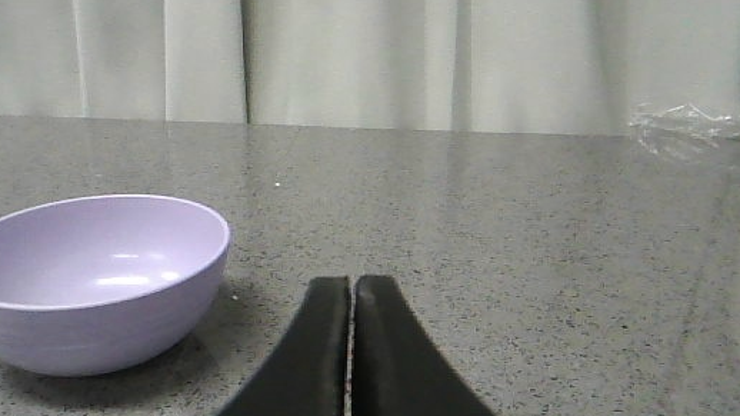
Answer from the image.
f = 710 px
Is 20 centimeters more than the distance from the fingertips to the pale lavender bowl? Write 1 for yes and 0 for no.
0

